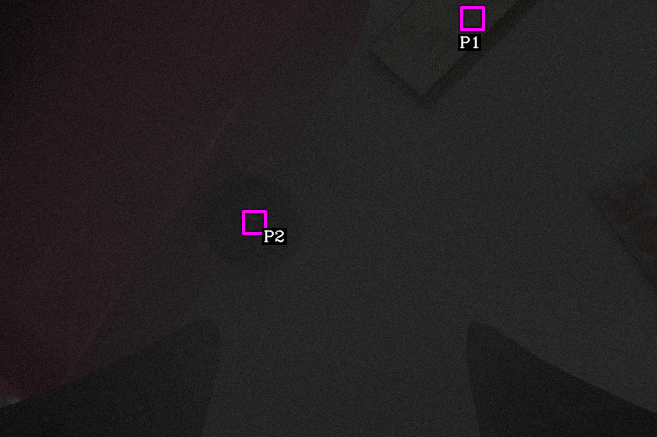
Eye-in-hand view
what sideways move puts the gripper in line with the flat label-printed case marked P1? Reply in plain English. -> From here, 6.9 centimeters to the right.
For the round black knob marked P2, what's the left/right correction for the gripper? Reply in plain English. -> 2.3 centimeters to the left, approximately.
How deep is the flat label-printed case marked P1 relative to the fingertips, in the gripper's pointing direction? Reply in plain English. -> 21.5 centimeters from the fingertips.
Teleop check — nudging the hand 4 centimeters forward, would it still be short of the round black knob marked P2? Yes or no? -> No
